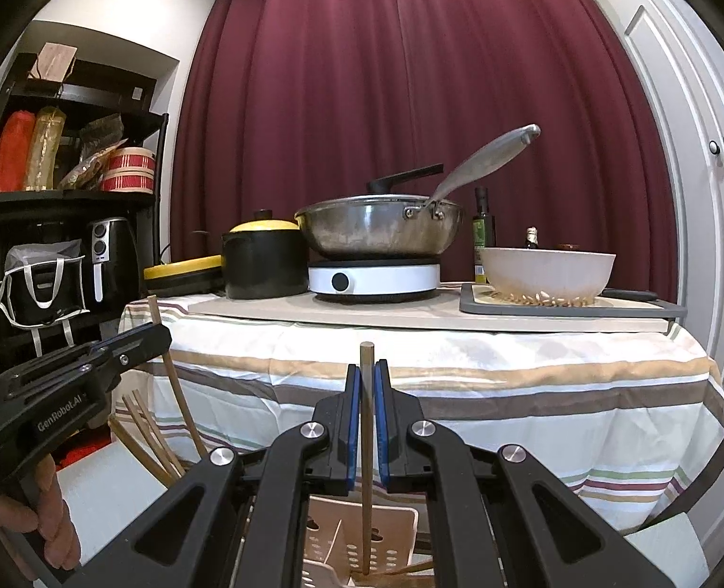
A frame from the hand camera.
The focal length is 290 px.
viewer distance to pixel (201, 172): 97.0 cm.
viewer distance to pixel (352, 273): 45.0 cm.
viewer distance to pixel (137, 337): 12.5 cm.
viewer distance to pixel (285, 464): 6.3 cm.
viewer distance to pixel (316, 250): 51.6 cm.
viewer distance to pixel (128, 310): 61.5 cm.
